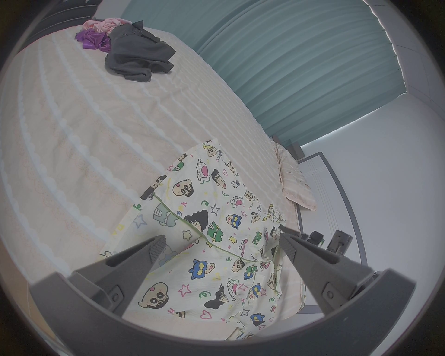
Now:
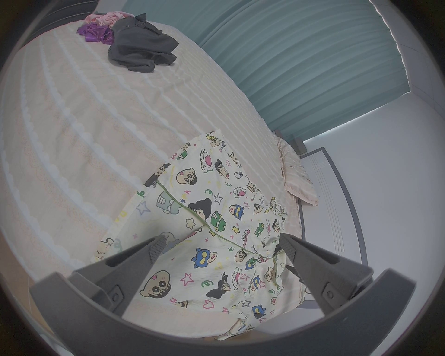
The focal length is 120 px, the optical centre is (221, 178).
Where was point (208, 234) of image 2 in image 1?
[204, 245]
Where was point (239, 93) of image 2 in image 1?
[236, 100]
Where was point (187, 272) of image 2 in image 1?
[184, 284]
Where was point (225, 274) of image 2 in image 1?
[222, 286]
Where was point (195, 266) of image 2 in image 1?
[192, 277]
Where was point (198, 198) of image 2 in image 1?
[195, 210]
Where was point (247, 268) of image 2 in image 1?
[245, 278]
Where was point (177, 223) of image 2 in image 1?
[174, 235]
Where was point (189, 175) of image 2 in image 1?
[185, 186]
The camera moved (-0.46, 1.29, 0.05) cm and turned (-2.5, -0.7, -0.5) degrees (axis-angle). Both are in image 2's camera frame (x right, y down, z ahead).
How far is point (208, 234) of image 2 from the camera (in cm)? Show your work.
Same point in image 1: (204, 245)
Lens distortion: too large to triangulate
Estimated depth ≈ 22.4 cm
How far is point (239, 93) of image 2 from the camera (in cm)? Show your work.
Same point in image 1: (236, 100)
Lens distortion: too large to triangulate
Estimated depth ≈ 85.1 cm
